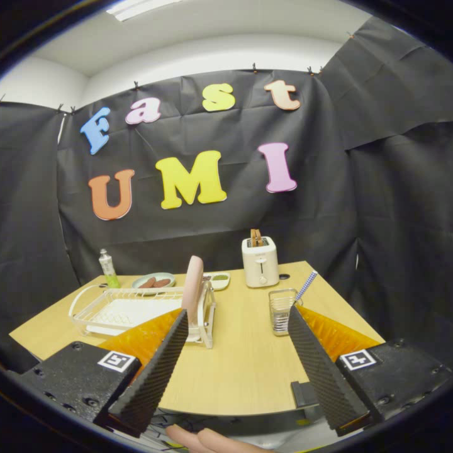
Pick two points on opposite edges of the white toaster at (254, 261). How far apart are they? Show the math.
Physical size ~ 12.0 cm
Endpoints: (243, 263), (276, 260)
Size in pixels = sqrt((276 - 243)**2 + (263 - 260)**2) = 33 px
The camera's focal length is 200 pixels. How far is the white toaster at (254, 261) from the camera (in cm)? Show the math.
Depth = focal length * physical size / size in pixels = 200 * 12.0 / 33 = 72.7 cm
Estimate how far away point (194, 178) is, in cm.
98.9
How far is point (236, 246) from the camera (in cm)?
104.0
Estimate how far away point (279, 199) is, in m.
1.017
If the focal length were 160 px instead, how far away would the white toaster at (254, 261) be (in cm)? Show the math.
Depth = focal length * physical size / size in pixels = 160 * 12.0 / 33 = 58.2 cm
